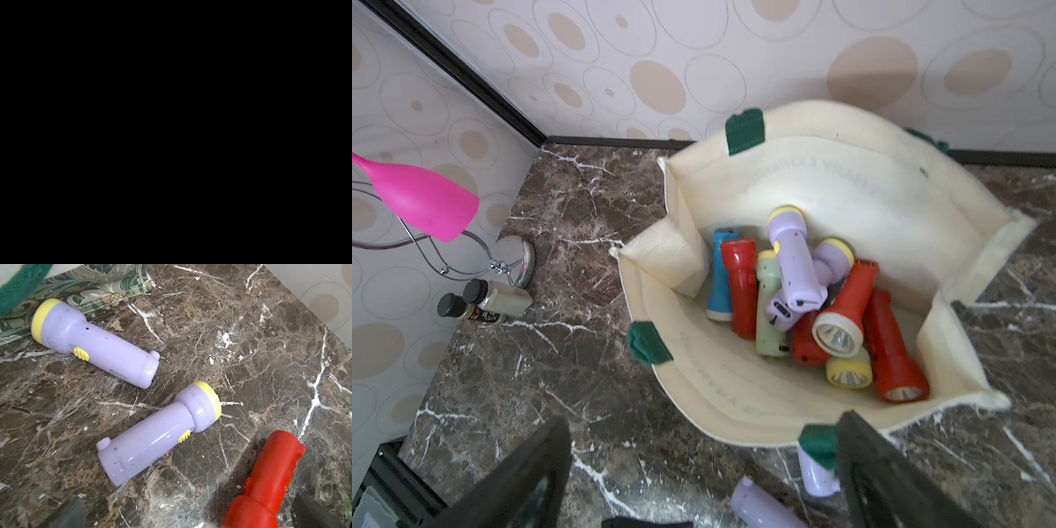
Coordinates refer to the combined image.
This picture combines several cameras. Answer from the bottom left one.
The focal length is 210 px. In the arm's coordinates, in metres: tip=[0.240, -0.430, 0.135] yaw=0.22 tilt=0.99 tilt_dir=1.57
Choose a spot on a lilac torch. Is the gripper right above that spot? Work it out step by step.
Lilac torch: at (159, 435)
Going straight down, the gripper lands at: (149, 507)
Offset right in the picture ≈ 0.000 m
Offset up in the picture ≈ 0.053 m
Picture right, in the arm's axes = (cos(yaw), sin(yaw)) = (cos(0.22), sin(0.22)) = (0.976, 0.218)
Picture up, in the arm's axes = (-sin(yaw), cos(yaw)) = (-0.218, 0.976)
Move = offset right · picture right + offset up · picture up = 0.000 · (0.976, 0.218) + 0.053 · (-0.218, 0.976) = (-0.012, 0.052) m
Target = tip + move = (0.240, -0.430) + (-0.012, 0.052) = (0.228, -0.378) m
Distance to move = √((-0.012)² + 0.052²) = 0.053 m
Lined up (within 0.02 m)? 0.053 ≥ 0.02, so no
